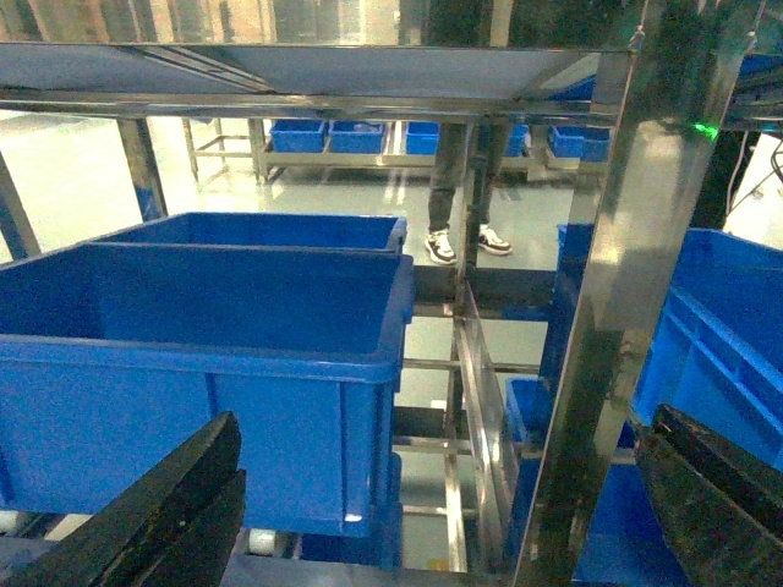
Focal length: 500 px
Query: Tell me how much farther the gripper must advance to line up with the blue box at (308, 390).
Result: 8.1in
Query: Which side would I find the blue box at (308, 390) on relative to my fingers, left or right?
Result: left
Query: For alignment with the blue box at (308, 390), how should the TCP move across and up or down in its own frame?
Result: left by 3.0in, down by 6.6in
